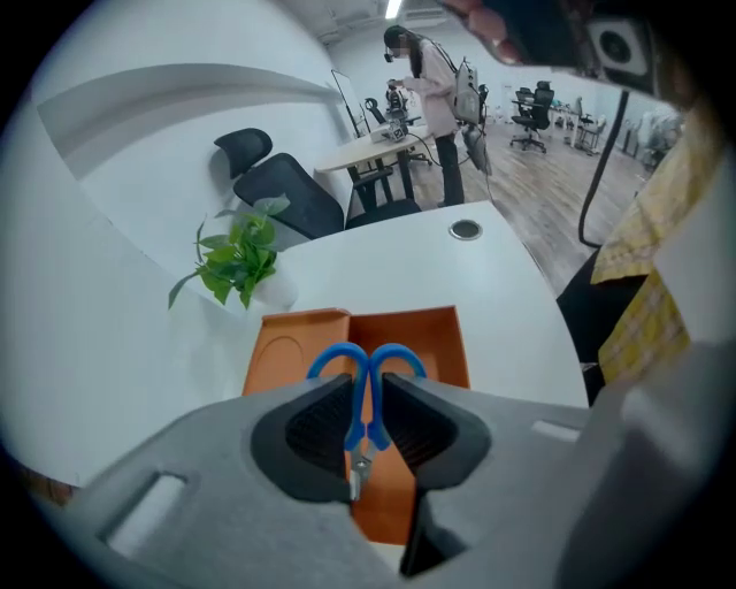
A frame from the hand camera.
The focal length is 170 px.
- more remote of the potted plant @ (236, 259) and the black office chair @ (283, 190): black office chair
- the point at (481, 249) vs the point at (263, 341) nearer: point at (263, 341)
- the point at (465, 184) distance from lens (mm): 1381
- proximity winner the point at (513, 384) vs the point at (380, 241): point at (513, 384)
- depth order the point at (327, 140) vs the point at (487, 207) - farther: point at (327, 140)
